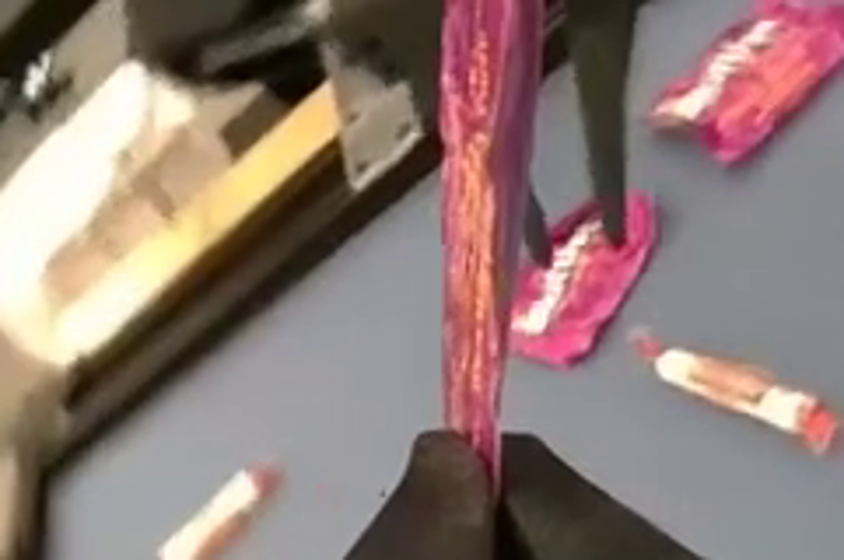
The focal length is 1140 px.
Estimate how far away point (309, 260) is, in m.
0.65
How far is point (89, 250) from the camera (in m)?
1.75
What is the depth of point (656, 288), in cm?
45.1
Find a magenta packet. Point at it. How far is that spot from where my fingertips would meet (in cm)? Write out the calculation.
Where the fingertips would meet: pixel (499, 495), depth ≈ 11.0 cm
Magenta packet: pixel (786, 47), depth ≈ 46.8 cm
Forward = object depth - fingertip depth = 46.8 - 11.0 = 35.8 cm
Right of the fingertips ≈ 15.2 cm
Down from the fingertips ≈ -12.2 cm
Straight-line distance = √(forward² + right² + down²) = √(35.8² + 15.2² + (-12.2)²) = 40.8 cm
